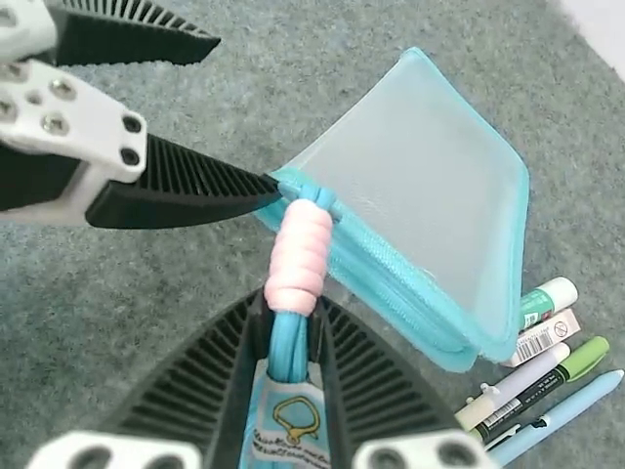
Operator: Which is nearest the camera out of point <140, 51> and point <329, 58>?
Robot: point <140, 51>
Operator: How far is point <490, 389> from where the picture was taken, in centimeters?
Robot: 28.2
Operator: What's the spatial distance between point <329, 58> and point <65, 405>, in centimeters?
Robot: 29.6
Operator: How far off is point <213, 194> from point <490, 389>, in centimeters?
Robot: 22.9
